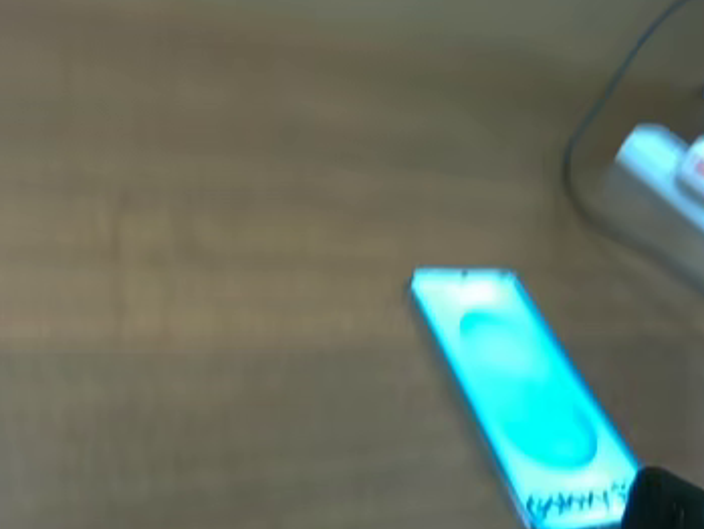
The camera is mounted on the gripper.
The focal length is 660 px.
How far away from the viewer does pixel x=1, y=95 sit?
=> Close to 36.7 cm.
What distance separates pixel x=634, y=352 from the camera?
=> It's roughly 37.0 cm from the lens.
Report the point-to-point distance between pixel x=545, y=53 and pixel x=265, y=461.
=> 60.7 cm
Is pixel x=81, y=83 nearer than 16 cm to the camera or not?
=> No
distance from camera to pixel x=180, y=275?
=> Pixel x=180, y=275 sits about 30.3 cm away.
Which lies at a shorter distance from the camera: pixel x=670, y=43 or pixel x=265, y=461?
=> I'd say pixel x=265, y=461.
What is the depth value of pixel x=545, y=53?
=> The depth is 71.4 cm.
